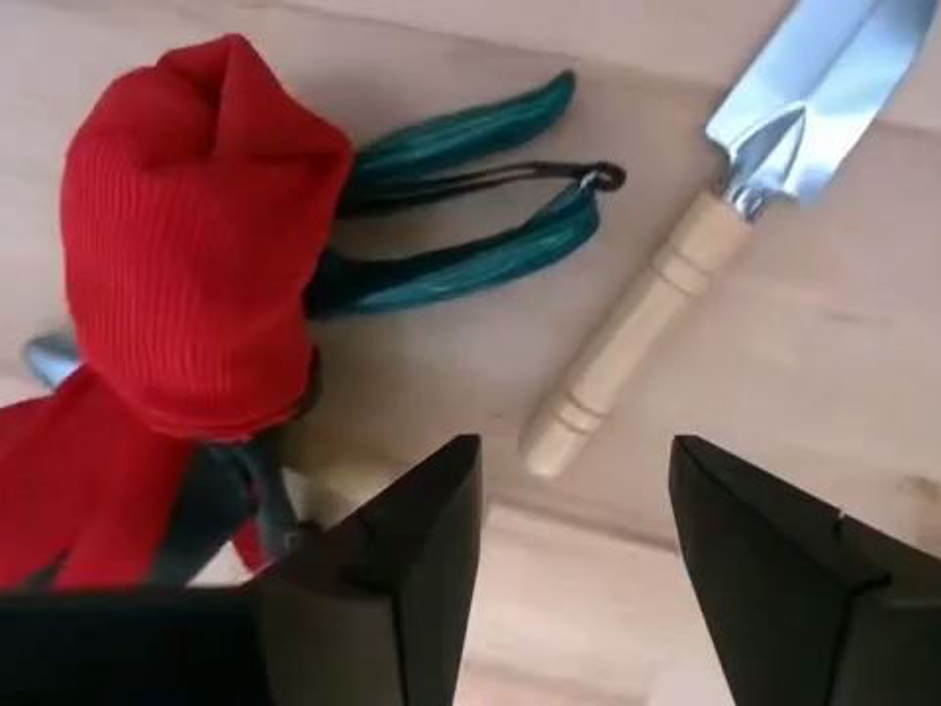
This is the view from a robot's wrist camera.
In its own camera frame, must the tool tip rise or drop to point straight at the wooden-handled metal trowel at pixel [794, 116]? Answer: Move up in the image.
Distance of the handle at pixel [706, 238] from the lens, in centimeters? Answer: The camera is 16.5 cm from the handle at pixel [706, 238].
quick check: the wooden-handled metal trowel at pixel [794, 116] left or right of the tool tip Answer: Hmm, right.
